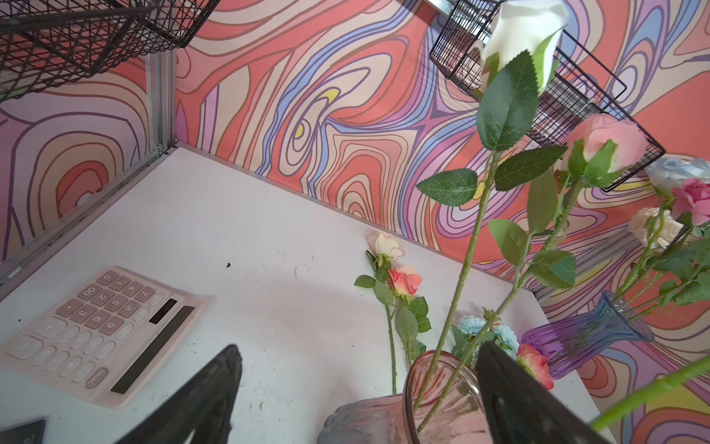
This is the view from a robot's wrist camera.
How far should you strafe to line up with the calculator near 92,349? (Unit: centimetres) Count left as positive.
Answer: +28.3
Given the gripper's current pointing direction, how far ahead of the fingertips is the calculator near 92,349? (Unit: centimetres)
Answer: 12.2
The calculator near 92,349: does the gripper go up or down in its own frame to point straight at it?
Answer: down
